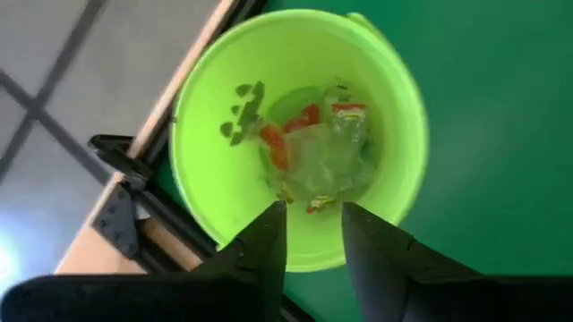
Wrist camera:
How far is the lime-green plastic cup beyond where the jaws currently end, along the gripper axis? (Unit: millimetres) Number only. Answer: 117
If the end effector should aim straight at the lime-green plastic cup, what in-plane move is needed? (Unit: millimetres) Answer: left by 8 / up by 61
